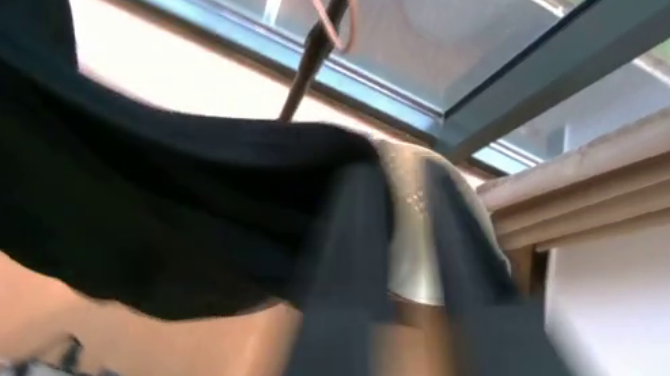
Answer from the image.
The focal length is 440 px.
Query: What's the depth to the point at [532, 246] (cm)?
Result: 116 cm.
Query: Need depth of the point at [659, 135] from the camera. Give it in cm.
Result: 67 cm.
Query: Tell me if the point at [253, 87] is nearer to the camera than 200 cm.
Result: Yes.
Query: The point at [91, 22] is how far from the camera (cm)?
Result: 103 cm.
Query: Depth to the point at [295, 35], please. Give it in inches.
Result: 45 in.
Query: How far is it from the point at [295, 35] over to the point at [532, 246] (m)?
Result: 0.84 m.
